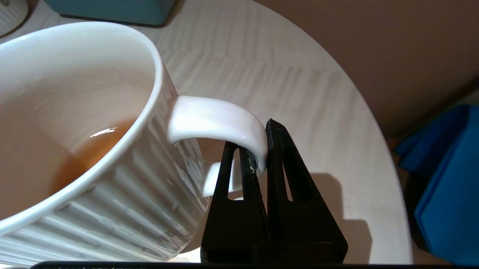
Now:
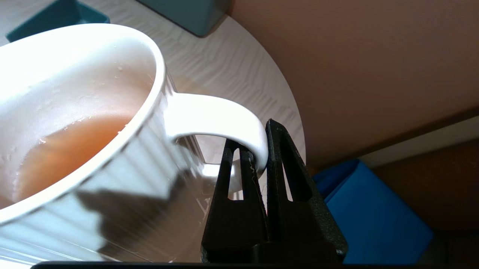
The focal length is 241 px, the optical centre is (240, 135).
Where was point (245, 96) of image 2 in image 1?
[250, 79]
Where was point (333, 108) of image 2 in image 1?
[393, 47]
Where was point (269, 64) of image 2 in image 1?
[272, 20]
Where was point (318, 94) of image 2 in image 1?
[362, 37]
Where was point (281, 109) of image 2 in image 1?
[314, 76]
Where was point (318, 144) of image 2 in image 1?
[387, 106]
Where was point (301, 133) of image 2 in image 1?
[361, 102]
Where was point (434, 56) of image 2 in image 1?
out of view
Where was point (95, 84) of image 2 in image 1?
moved
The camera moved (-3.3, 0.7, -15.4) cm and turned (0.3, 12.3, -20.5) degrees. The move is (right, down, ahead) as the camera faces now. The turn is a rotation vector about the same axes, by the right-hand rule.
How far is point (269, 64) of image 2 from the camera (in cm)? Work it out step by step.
Match in image 1: (272, 20)
Lens distortion: small
Without the rotation = (272, 20) rotated by (-0.3, -12.3, 20.5) degrees = (258, 33)
Parallax in y = 33 - 64 = -31 px
Pixels from centre = 33 - 135 = -102 px
Depth = (focal length * move down - pixels from centre * move ahead) / parallax = (241 * 0.7 - (-102) * (-15.4)) / (-31) = (168.7 - 1570.8) / (-31) = -1402.1 / (-31) = 45.2 cm
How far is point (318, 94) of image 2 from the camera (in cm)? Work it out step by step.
Match in image 1: (362, 37)
Lens distortion: small
Without the rotation = (362, 37) rotated by (-0.3, -12.3, 20.5) degrees = (326, 83)
Parallax in y = 83 - 94 = -11 px
Pixels from centre = 83 - 135 = -52 px
Depth = (focal length * move down - pixels from centre * move ahead) / parallax = (241 * 0.7 - (-52) * (-15.4)) / (-11) = (168.7 - 800.8) / (-11) = -632.1 / (-11) = 57.5 cm
